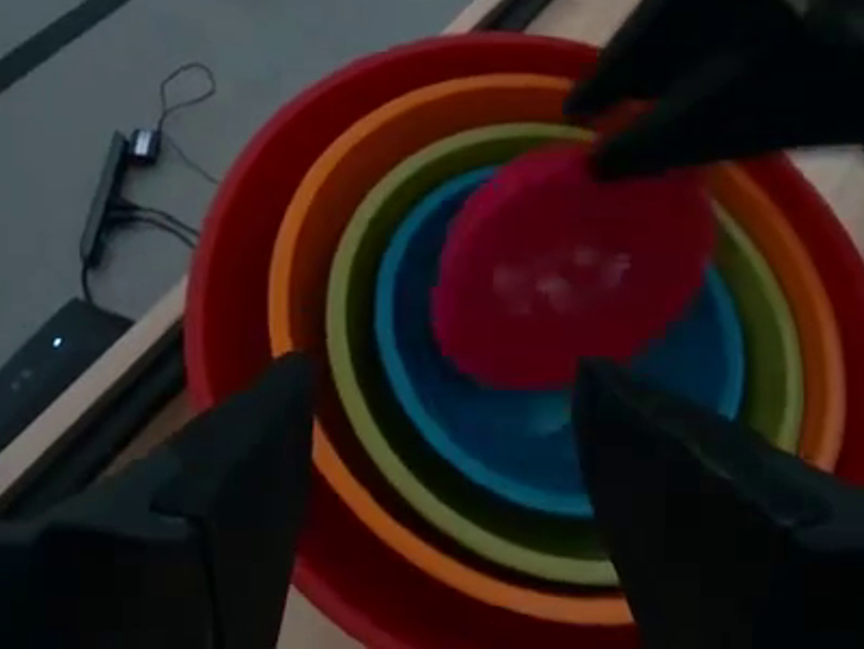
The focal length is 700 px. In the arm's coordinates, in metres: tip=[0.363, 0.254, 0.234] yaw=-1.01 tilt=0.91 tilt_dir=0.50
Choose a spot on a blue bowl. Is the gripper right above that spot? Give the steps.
Blue bowl: pixel (498, 432)
Spot straight below the gripper: (398, 544)
Gap right in the picture ≈ 0.043 m
Gap up in the picture ≈ 0.050 m
Picture right, in the arm's axes = (cos(yaw), sin(yaw)) = (cos(-1.01), sin(-1.01)) = (0.532, -0.847)
Picture up, in the arm's axes = (-sin(yaw), cos(yaw)) = (0.847, 0.532)
Move = gap right × picture right + gap up × picture up = 0.043 × (0.532, -0.847) + 0.050 × (0.847, 0.532) = (0.065, -0.010) m
New position = tip + move = (0.363, 0.254) + (0.065, -0.010) = (0.428, 0.244) m
Distance to move = √(0.065² + (-0.010)²) = 0.066 m
Lined up (within 0.02 m)? 0.066 ≥ 0.02, so no
